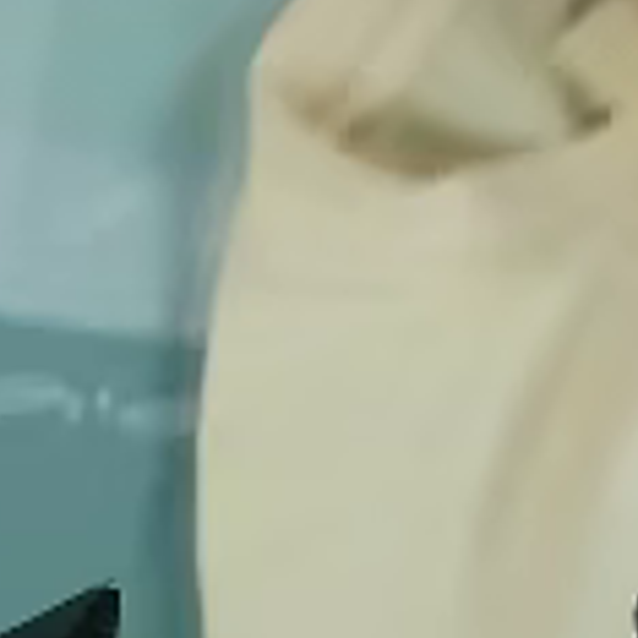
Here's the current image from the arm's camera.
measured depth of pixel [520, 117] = 11.9 in.
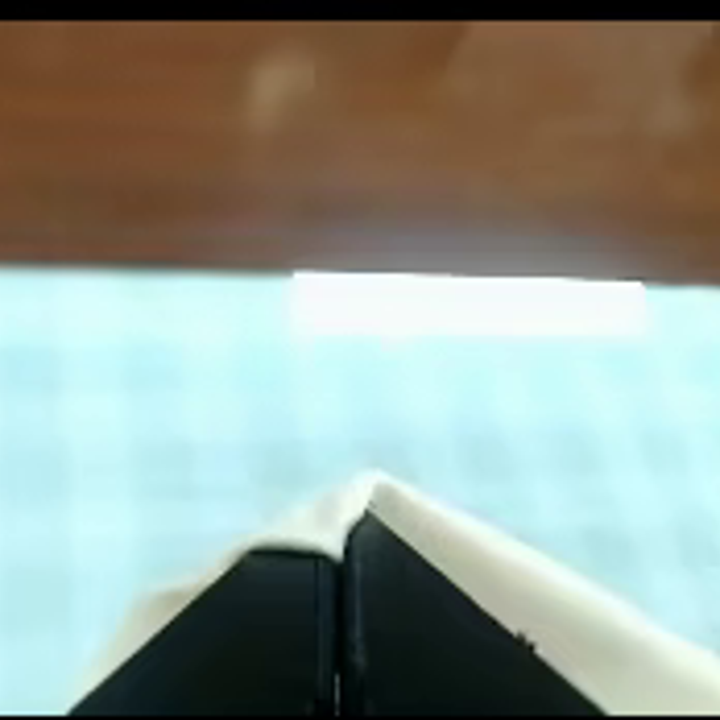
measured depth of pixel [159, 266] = 27.6 in.
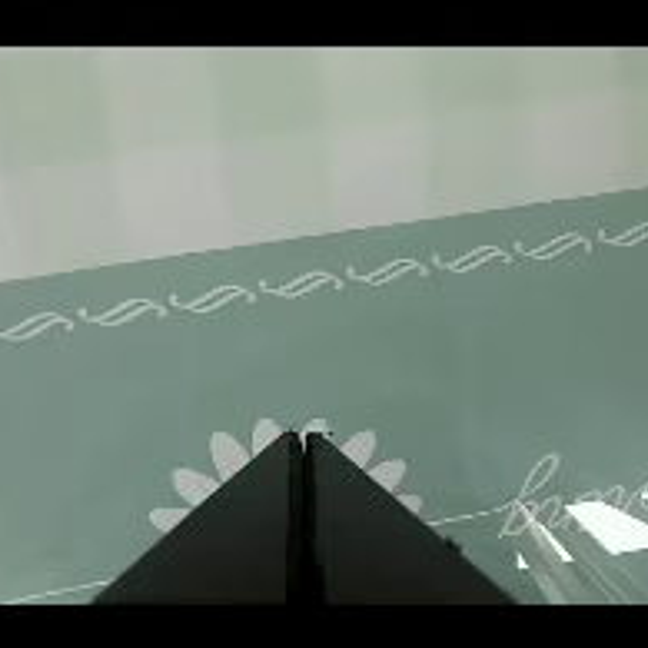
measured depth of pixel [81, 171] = 11.6 in.
